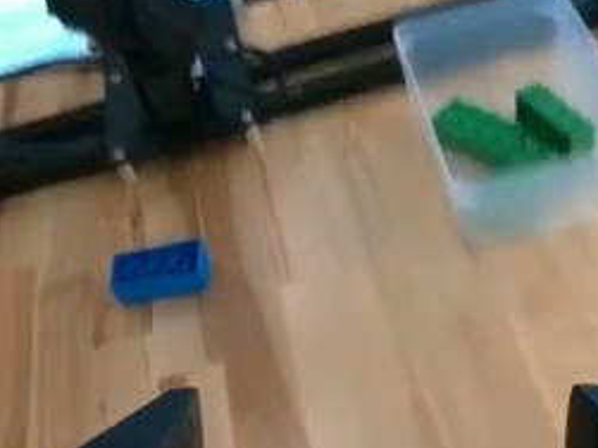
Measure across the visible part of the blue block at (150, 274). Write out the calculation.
Actual span ≈ 6.9 cm
Edge pixels: (111, 282), (207, 263)
Span in the image = sqrt((207 - 111)^2 + (282 - 263)^2) = 98 px
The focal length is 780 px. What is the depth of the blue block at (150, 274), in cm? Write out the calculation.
Depth = focal length * actual span / span in the image = 780 * 6.9 / 98 = 54.9 cm
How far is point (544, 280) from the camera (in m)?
0.493
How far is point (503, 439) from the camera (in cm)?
43.1
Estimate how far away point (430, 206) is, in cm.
55.0
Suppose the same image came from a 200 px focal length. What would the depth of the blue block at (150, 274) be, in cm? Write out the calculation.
Depth = focal length * actual span / span in the image = 200 * 6.9 / 98 = 14.1 cm
